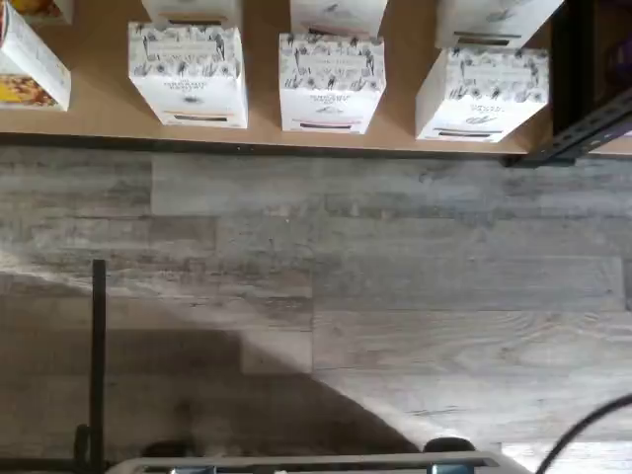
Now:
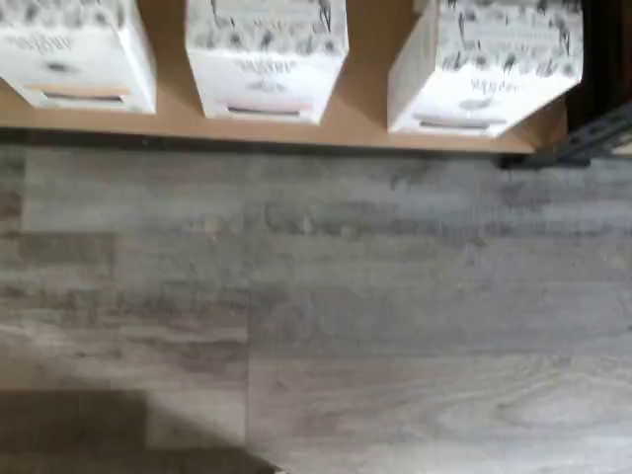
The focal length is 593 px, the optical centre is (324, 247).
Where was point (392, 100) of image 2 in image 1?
[418, 115]
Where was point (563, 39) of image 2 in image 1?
[534, 75]
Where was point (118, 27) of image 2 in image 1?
[236, 75]
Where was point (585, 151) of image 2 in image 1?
[566, 152]
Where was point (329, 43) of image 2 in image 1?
[372, 82]
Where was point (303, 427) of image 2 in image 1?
[353, 360]
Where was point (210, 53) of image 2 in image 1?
[294, 91]
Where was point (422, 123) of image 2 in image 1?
[440, 133]
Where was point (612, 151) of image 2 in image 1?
[588, 152]
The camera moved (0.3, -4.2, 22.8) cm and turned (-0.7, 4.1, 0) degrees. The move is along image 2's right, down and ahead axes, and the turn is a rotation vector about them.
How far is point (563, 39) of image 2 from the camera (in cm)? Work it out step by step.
Match in image 1: (534, 75)
Lens distortion: small
Corrected for the turn = (534, 75) rotated by (0.7, -4.1, 0) degrees = (488, 71)
Parallax in x = 488 − 563 = -75 px
Pixels from centre = 488 − 324 = 164 px
Depth = (focal length × move right − pixels from centre × move ahead) / parallax = (593 × 0.3 − 164 × 22.8) / (-75) = (177.9 − 3739.2) / (-75) = -3561.3 / (-75) = 47.5 cm
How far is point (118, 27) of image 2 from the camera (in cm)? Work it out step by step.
Match in image 1: (236, 75)
Lens distortion: small
Corrected for the turn = (236, 75) rotated by (0.7, -4.1, 0) degrees = (192, 65)
Parallax in x = 192 − 118 = 74 px
Pixels from centre = 192 − 324 = -132 px
Depth = (focal length × move right − pixels from centre × move ahead) / parallax = (593 × 0.3 − (-132) × 22.8) / 74 = (177.9 − (-3009.6)) / 74 = 3187.5 / 74 = 43.1 cm
